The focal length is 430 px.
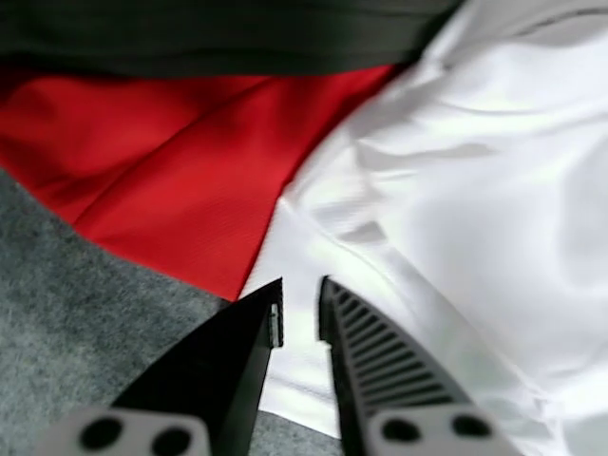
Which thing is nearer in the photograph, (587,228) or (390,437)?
(390,437)

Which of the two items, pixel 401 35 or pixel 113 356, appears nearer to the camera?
pixel 401 35

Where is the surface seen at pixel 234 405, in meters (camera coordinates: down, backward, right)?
(0.035, -0.084, -0.012)

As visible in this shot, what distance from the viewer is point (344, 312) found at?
111mm

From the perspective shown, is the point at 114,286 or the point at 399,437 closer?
the point at 399,437

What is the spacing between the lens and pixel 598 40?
12.5 centimetres

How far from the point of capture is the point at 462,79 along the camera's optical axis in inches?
5.21

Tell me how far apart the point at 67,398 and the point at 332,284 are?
0.146 meters

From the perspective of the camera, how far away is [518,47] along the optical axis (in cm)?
12.7

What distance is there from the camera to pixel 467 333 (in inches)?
7.11

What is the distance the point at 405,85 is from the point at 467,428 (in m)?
0.105

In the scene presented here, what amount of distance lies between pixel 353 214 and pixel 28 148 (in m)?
0.116

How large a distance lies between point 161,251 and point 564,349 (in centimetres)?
16.7

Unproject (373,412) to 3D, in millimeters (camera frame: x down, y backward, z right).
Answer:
(33, -76, 14)

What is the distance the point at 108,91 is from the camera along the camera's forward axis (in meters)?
0.144

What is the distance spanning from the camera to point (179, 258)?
16.1cm

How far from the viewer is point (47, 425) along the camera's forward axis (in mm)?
200

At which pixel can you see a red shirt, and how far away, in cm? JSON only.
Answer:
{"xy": [172, 161], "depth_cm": 14.8}
